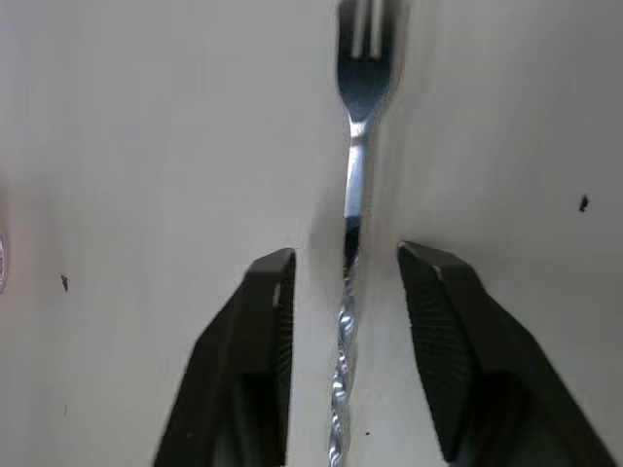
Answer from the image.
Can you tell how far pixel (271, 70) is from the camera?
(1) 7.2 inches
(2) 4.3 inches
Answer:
2
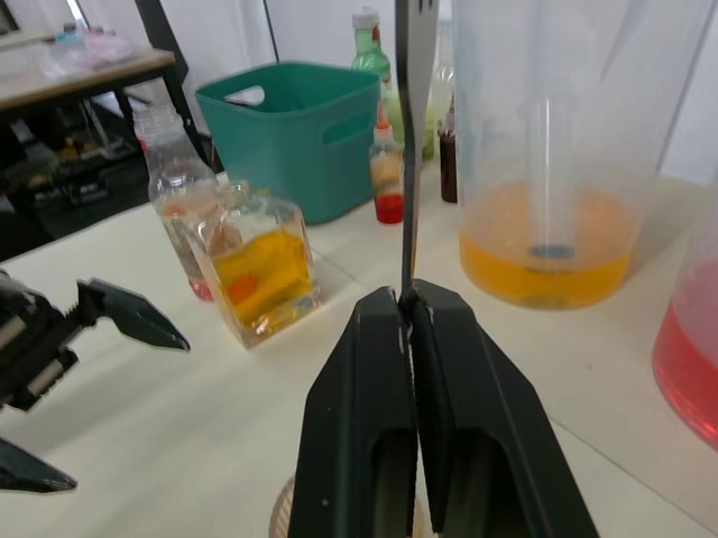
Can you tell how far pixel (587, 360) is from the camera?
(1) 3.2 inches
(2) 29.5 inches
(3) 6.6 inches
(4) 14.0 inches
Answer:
4
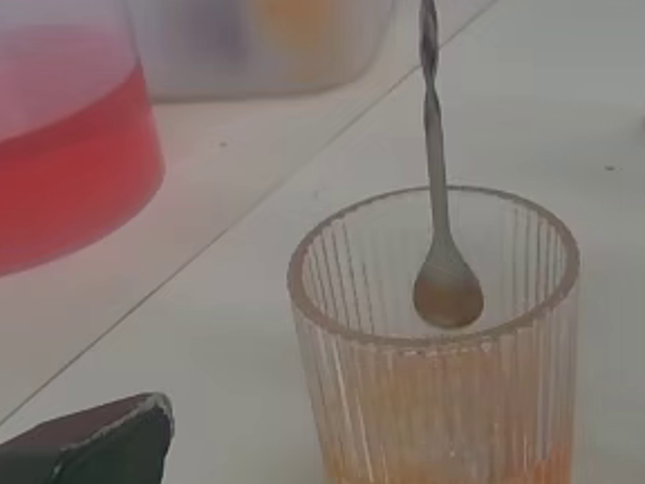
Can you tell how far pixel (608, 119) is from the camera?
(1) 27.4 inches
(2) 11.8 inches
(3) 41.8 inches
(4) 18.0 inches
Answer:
4
